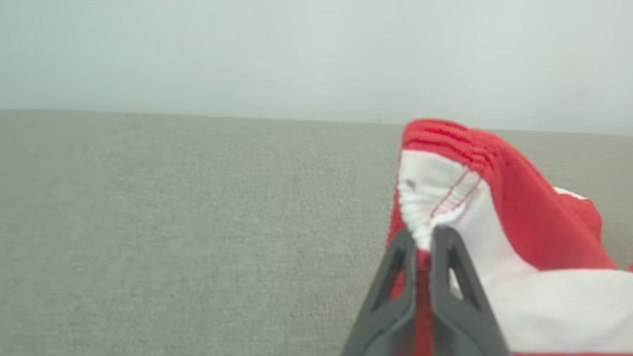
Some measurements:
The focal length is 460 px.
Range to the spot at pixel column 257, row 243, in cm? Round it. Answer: ~30 centimetres
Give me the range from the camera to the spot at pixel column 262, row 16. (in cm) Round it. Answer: ~57 centimetres
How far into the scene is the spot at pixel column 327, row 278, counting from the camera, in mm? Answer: ~275 millimetres
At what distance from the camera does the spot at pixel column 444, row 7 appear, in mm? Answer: ~567 millimetres
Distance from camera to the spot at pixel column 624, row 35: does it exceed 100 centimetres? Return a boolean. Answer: false
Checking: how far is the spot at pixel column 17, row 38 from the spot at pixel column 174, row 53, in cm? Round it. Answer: ~16 centimetres
